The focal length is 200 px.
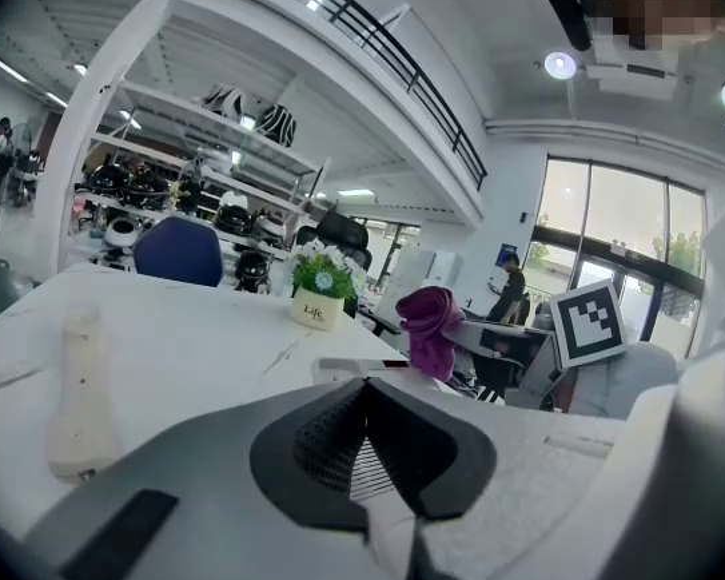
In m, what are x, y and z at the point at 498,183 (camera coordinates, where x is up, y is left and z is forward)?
(2.109, -2.749, 3.278)

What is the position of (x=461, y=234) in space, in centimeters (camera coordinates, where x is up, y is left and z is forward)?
(112.0, -202.5, 378.1)

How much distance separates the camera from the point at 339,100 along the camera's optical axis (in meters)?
1.517

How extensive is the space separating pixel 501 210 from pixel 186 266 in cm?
450.8

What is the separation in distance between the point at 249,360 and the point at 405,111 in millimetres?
2583

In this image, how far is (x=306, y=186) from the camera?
4.833 meters

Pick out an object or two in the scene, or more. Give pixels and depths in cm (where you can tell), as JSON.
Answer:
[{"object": "handset", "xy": [79, 392]}, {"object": "cloth", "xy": [429, 326], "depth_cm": 23.1}]

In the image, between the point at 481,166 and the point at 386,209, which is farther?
the point at 386,209

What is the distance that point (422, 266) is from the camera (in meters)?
4.026

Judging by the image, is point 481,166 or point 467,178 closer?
point 467,178

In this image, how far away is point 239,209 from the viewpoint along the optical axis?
158.3cm

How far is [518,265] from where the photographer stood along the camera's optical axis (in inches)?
117.74

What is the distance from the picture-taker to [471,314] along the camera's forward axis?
3430 mm

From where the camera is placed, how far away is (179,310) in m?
0.286

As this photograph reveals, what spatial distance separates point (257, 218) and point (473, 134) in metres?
4.129

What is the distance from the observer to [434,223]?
4.239 metres

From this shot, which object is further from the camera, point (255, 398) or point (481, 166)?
point (481, 166)

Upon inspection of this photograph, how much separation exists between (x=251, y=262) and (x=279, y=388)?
69.43 inches
